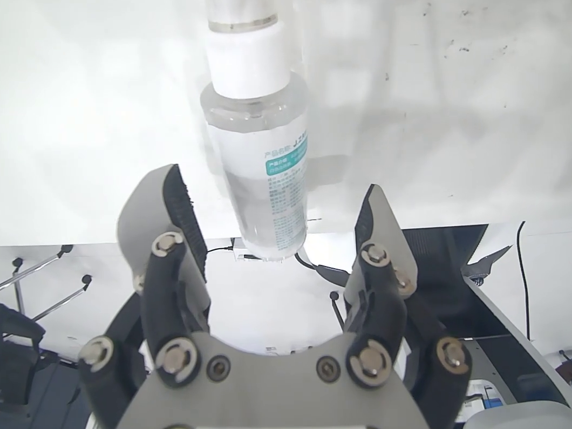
Q: Using the wrist camera's axes, express the position of the bottle at (x=253, y=102) relative to the white cap at (x=248, y=65) as left/right, up/down and forward/back distances. (in mm)
A: right by 1, down by 9 and forward by 7
Q: Would the white cap at (x=248, y=65) turn out narrow enough for fingers spreading to 40 mm?
A: yep
